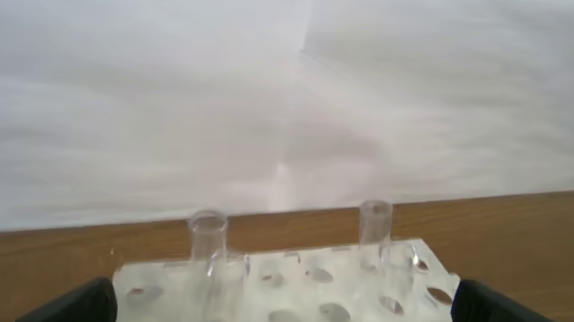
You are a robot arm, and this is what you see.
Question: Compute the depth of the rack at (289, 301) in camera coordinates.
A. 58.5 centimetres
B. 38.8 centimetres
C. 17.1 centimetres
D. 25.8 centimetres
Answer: C

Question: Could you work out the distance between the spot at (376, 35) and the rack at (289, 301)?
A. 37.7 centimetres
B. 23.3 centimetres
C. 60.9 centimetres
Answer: B

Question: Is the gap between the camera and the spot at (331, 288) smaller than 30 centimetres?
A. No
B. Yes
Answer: B

